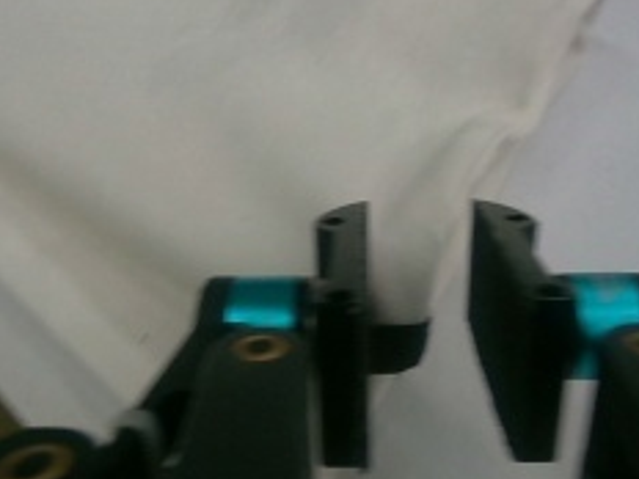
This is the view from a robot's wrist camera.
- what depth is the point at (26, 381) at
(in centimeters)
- 14.2 cm
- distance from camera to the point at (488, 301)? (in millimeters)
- 93 mm
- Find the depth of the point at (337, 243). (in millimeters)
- 92 mm
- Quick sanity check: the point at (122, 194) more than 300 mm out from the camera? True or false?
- False
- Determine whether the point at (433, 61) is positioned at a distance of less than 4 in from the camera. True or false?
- False
